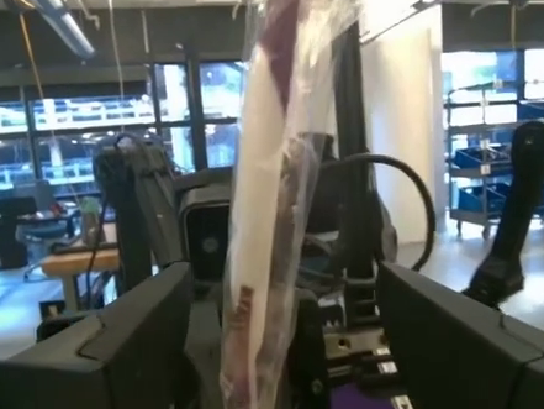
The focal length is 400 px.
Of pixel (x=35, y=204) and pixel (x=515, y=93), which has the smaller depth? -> pixel (x=35, y=204)
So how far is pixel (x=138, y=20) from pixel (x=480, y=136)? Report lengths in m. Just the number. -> 4.09
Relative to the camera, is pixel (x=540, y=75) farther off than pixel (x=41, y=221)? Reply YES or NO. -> YES
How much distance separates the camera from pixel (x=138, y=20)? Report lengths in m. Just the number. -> 4.33
